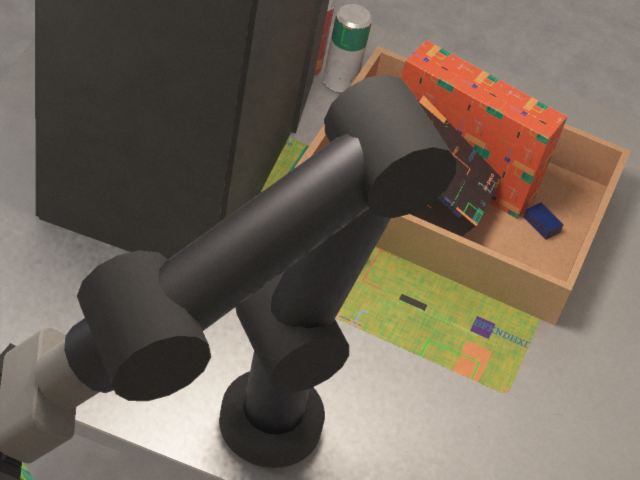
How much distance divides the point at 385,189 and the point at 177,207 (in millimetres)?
476

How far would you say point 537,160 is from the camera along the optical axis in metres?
1.851

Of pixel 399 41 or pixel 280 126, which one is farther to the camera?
pixel 399 41

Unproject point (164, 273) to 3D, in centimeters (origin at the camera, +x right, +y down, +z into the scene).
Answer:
(-14.2, 3.1, 125.0)

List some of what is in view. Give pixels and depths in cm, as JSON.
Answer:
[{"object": "box", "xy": [489, 121], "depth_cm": 185.8}]

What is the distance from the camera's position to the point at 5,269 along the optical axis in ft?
5.720

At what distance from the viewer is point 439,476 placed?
5.379 ft

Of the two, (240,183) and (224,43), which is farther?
(240,183)

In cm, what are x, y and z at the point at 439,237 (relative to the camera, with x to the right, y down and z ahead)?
(15.8, -0.3, 180.3)

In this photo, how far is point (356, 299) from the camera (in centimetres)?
180.0

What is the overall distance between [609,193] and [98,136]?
0.715 metres

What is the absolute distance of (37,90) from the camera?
164.0cm

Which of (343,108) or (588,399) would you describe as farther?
(588,399)

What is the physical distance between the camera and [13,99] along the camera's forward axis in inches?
76.55

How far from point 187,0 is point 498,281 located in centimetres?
60.1

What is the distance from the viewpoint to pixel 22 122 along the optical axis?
1918 mm

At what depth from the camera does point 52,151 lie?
170.3 cm

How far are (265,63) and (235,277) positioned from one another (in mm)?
424
